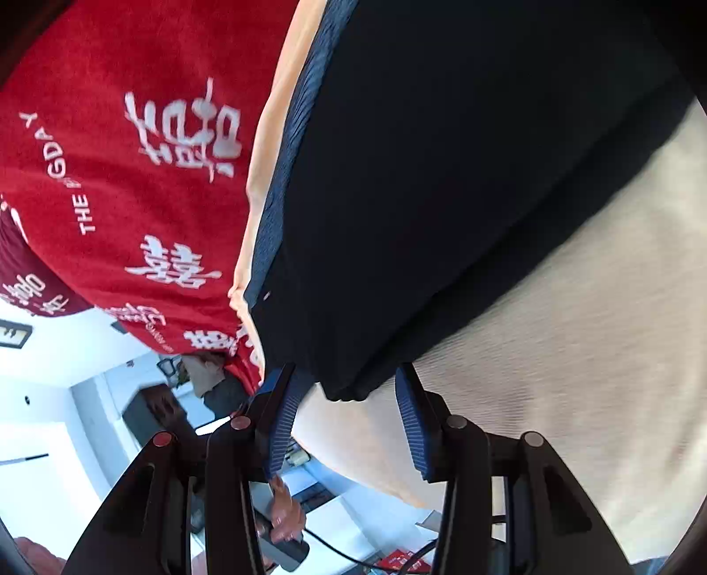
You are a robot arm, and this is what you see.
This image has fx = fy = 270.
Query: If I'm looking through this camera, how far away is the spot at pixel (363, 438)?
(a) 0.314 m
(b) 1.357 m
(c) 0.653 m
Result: a
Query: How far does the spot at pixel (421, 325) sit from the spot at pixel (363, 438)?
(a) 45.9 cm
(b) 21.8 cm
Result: b
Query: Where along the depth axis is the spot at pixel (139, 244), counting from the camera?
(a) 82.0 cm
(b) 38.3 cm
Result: b
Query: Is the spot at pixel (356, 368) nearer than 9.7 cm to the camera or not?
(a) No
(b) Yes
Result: a
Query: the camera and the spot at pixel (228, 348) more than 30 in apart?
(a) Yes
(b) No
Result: a
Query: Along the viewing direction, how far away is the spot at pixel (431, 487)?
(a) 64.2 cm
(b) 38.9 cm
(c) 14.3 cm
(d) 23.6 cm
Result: d
